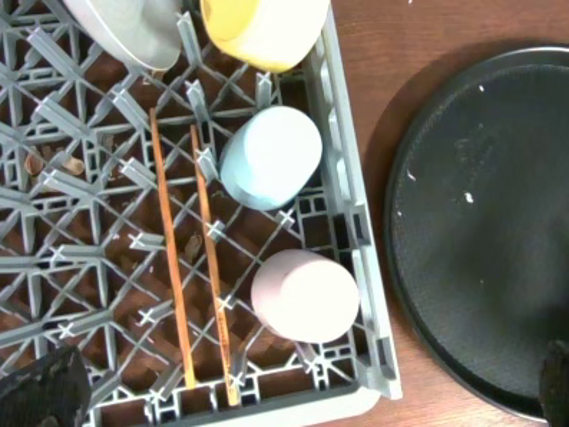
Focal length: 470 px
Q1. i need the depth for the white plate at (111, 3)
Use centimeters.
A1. 32.5 centimeters

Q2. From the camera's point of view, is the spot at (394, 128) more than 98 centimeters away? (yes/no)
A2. no

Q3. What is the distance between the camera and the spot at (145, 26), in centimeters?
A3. 36.5 centimeters

